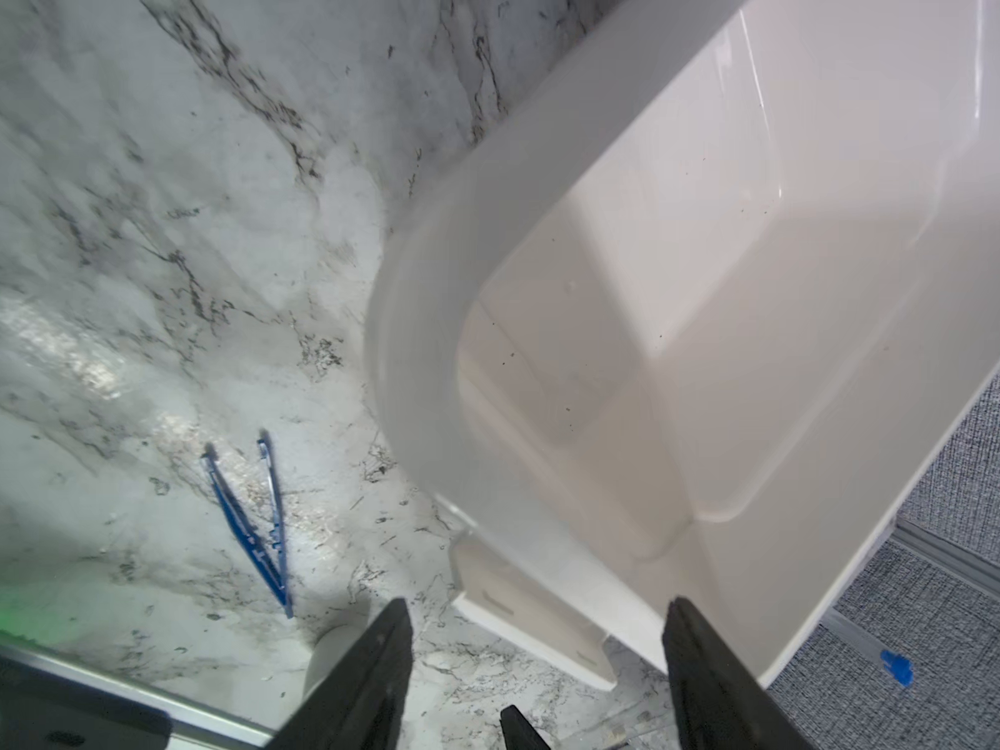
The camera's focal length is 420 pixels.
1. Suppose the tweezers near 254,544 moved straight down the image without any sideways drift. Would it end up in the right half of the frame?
no
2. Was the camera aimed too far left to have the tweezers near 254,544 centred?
no
